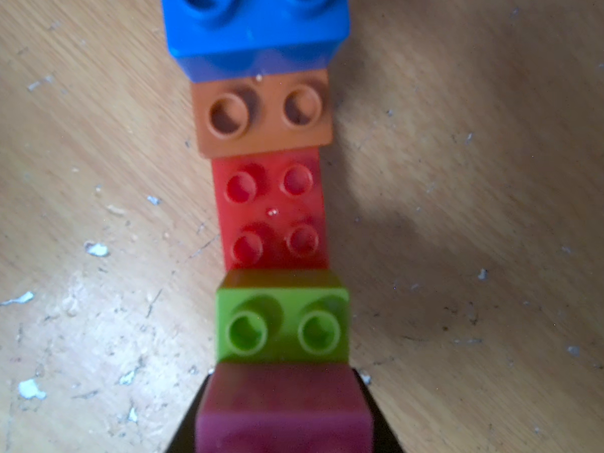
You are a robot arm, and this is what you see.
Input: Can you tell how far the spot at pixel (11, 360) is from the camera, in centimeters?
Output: ~11 centimeters.
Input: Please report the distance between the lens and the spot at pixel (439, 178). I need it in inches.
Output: ~5 inches.
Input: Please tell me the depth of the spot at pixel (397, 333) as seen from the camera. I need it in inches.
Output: ~5 inches.
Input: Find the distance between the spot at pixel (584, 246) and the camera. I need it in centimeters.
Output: ~14 centimeters.
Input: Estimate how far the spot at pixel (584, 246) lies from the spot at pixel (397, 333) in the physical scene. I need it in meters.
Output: ~0.08 meters.
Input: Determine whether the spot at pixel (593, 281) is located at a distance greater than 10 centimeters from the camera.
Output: Yep.
